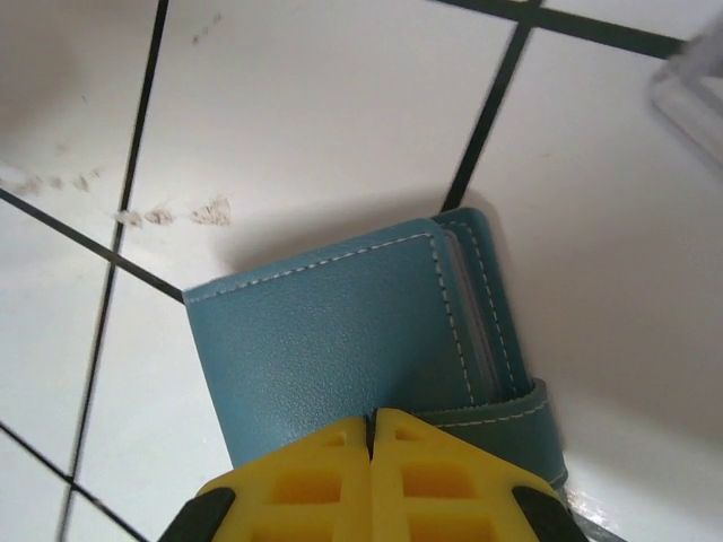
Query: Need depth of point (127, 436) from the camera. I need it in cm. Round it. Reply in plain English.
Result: Roughly 16 centimeters.
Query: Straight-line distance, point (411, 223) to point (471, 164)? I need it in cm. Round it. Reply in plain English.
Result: Roughly 2 centimeters in a straight line.
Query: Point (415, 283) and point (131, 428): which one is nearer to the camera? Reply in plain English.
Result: point (415, 283)
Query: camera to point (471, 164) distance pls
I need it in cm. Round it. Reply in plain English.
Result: Roughly 10 centimeters.
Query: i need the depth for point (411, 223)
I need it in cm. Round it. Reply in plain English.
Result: Estimated at 10 centimeters.
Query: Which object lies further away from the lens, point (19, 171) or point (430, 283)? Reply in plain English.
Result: Point (19, 171), it's more distant.
